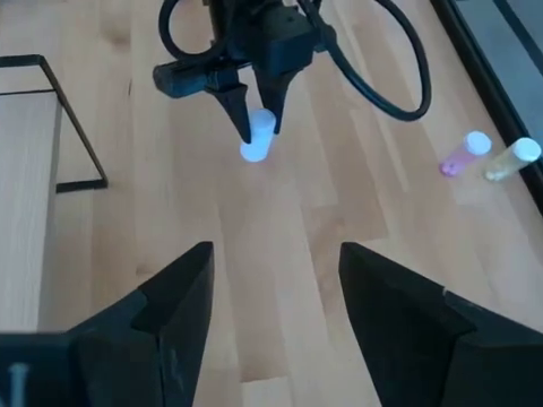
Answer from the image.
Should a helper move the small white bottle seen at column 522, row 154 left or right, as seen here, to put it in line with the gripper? Left
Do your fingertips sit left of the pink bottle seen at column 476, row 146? Yes
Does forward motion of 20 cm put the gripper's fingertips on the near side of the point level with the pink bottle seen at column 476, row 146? Yes
